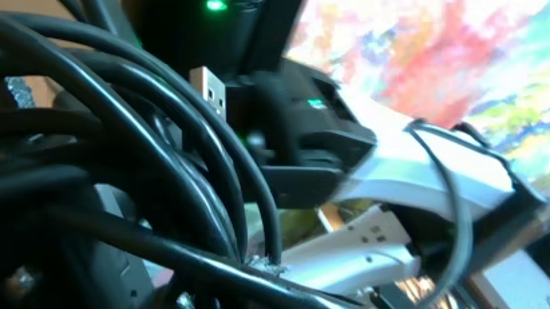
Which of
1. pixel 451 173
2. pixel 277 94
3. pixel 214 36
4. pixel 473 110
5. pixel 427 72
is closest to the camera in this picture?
pixel 214 36

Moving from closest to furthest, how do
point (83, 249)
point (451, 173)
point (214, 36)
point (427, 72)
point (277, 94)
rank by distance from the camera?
point (83, 249) → point (214, 36) → point (277, 94) → point (451, 173) → point (427, 72)

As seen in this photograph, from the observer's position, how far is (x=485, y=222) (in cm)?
38.0

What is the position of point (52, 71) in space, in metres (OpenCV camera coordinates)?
(-0.038, -0.014, 0.070)

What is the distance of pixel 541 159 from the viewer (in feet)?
7.582

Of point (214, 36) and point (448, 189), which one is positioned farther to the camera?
point (448, 189)

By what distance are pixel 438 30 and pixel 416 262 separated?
0.927m

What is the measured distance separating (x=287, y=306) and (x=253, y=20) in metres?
0.125

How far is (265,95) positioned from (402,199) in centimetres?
16.1

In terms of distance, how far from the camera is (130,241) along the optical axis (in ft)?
0.244

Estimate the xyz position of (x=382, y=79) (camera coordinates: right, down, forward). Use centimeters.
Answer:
(29.4, -20.9, 123.6)

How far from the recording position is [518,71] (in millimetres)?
1527

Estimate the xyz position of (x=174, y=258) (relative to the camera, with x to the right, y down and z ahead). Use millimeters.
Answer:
(-17, 18, 73)

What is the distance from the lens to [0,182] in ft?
0.241

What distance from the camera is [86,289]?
94 millimetres

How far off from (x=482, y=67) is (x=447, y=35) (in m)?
0.274

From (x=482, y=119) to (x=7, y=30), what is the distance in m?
1.821

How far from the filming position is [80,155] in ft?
0.254

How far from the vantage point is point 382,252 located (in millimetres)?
412

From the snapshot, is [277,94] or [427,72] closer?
[277,94]

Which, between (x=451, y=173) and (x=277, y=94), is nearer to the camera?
(x=277, y=94)

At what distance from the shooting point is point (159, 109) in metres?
0.082
